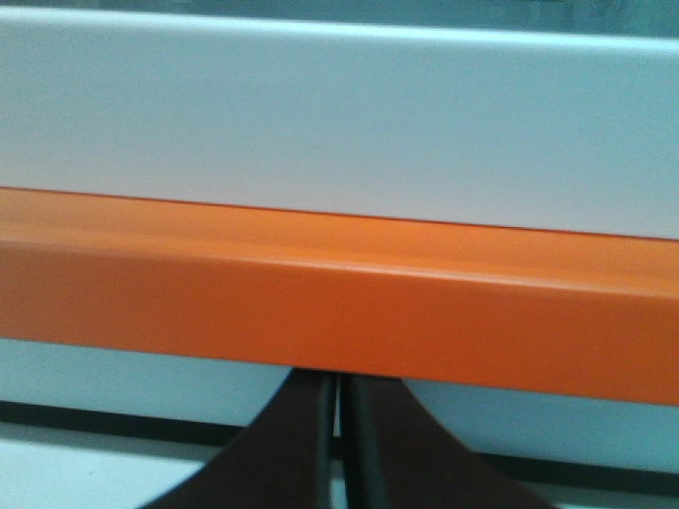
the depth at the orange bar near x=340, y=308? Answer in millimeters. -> around 90 millimetres
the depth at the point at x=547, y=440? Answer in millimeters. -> around 132 millimetres
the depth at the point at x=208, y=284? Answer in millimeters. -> around 91 millimetres
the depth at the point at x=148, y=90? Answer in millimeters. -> around 103 millimetres
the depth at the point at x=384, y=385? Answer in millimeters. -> around 90 millimetres
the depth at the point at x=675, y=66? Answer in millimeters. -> around 88 millimetres
